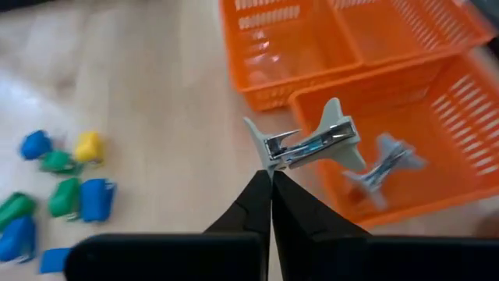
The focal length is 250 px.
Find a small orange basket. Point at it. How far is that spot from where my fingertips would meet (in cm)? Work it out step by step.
Where the fingertips would meet: pixel (272, 183), depth ≈ 10.9 cm
Small orange basket: pixel (425, 101), depth ≈ 24.1 cm
Forward = object depth - fingertip depth = 24.1 - 10.9 = 13.2 cm
Right of the fingertips ≈ 16.0 cm
Down from the fingertips ≈ -5.6 cm
Total distance = √(forward² + right² + down²) = √(13.2² + 16.0² + (-5.6)²) = 21.5 cm
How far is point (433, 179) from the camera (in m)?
0.22
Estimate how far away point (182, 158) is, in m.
0.26
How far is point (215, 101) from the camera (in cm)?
28.3
